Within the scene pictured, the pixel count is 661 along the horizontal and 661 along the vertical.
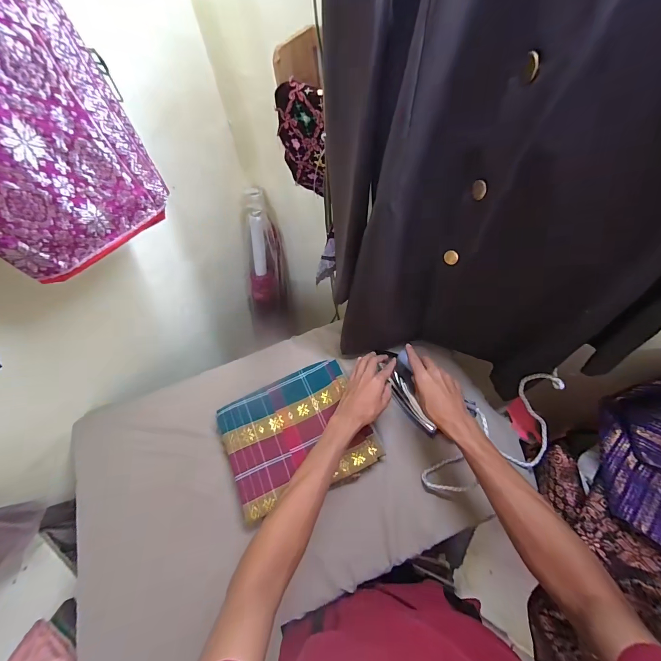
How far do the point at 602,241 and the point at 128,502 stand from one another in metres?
0.837

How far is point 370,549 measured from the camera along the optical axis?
1.667 feet

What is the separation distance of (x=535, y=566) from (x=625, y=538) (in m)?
0.165

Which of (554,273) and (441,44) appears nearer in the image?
(441,44)

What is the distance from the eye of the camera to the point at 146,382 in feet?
2.601

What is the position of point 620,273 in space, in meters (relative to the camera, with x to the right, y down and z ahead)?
(0.329, -0.065, 0.357)

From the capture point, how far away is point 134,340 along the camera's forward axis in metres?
0.723

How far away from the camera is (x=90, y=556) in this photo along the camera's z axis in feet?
1.786

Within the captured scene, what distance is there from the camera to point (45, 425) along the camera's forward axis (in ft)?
1.926

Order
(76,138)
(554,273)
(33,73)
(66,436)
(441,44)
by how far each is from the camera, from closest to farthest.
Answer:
(441,44)
(33,73)
(76,138)
(554,273)
(66,436)

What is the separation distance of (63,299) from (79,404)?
0.225 m

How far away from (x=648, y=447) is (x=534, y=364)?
0.593ft

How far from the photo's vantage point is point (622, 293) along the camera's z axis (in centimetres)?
36.8

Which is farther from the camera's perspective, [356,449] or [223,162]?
[223,162]

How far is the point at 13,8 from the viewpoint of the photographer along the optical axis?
271 mm

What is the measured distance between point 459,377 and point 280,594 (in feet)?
1.608

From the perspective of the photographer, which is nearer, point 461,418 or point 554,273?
point 554,273

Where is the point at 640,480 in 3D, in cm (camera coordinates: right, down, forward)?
(43.9, 21.2, 44.6)

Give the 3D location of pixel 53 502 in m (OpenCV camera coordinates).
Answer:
(-0.595, 0.370, 0.676)

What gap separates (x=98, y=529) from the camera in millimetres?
560

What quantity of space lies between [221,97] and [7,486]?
2.684 feet

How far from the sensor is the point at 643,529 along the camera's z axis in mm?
407

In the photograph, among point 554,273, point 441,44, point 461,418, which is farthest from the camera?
point 461,418
